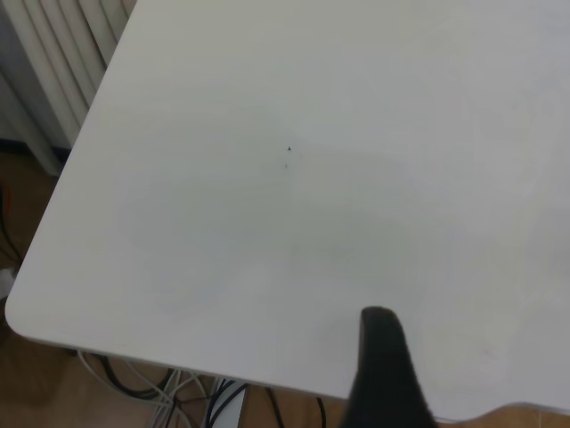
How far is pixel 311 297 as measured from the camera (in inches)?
19.61

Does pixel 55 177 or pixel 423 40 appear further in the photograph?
pixel 55 177

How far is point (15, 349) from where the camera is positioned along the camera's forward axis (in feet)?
4.803

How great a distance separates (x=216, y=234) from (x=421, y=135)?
0.239 m

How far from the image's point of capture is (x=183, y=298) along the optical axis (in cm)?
50.1

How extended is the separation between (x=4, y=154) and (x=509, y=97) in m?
1.702

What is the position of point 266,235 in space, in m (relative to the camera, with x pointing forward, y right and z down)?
(0.528, -0.024, 0.015)

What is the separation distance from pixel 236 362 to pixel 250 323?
3.6 centimetres

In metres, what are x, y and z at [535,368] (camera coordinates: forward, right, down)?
(0.468, 0.207, 0.126)

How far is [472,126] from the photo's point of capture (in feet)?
1.912

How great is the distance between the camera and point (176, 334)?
19.11 inches

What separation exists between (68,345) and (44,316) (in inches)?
1.45

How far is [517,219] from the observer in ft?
1.742

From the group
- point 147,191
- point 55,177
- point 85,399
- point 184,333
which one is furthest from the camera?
point 55,177

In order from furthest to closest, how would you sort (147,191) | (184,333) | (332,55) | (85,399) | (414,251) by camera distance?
(85,399)
(332,55)
(147,191)
(414,251)
(184,333)

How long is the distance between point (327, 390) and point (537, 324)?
447mm

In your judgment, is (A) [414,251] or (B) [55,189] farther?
(B) [55,189]

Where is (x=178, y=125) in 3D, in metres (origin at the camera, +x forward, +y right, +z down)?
(0.591, -0.122, -0.103)

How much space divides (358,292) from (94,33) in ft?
2.117

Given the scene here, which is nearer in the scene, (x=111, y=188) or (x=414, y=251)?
(x=414, y=251)

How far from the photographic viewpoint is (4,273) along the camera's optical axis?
149.0cm

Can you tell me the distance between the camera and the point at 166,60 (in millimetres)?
634

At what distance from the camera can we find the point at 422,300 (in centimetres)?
49.5
